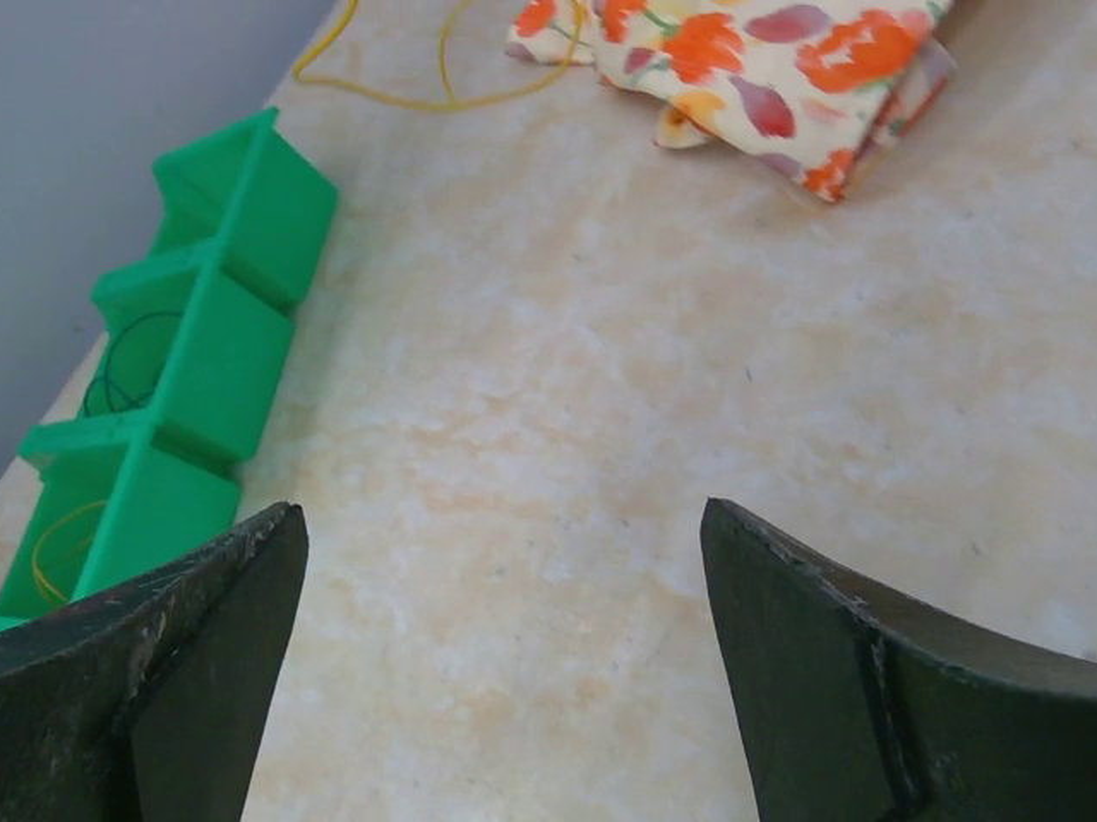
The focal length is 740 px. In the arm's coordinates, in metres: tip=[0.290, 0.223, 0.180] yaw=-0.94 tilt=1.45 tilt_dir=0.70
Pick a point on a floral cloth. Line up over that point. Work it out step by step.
Floral cloth: pixel (803, 81)
Spot straight below the gripper: (732, 685)
Offset right in the picture ≈ 0.084 m
Offset up in the picture ≈ 0.233 m
Picture right, in the arm's axes = (cos(yaw), sin(yaw)) = (cos(-0.94), sin(-0.94)) = (0.590, -0.808)
Picture up, in the arm's axes = (-sin(yaw), cos(yaw)) = (0.808, 0.590)
Move = offset right * picture right + offset up * picture up = 0.084 * (0.590, -0.808) + 0.233 * (0.808, 0.590) = (0.238, 0.070) m
New position = tip + move = (0.290, 0.223) + (0.238, 0.070) = (0.528, 0.293) m
Distance to move = sqrt(0.238^2 + 0.070^2) = 0.248 m
Already lined up (within 0.02 m)? 0.248 >= 0.02, so no
